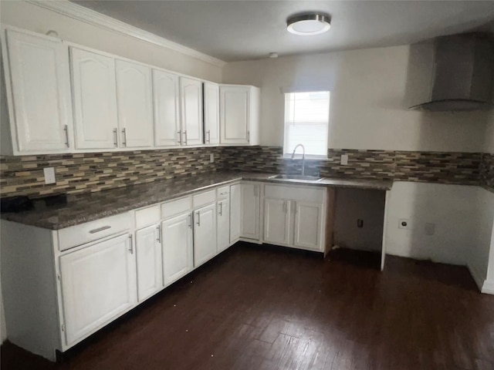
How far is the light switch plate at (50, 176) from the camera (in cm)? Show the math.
Edges: (49, 167), (49, 184)
True size ≈ 12.7 cm
Size in pixels = 184 - 167 = 17 px
Focal length ≈ 320 px
Distance from the camera = focal length · true size / size in pixels = 320 · 12.7 / 17 = 239.1 cm
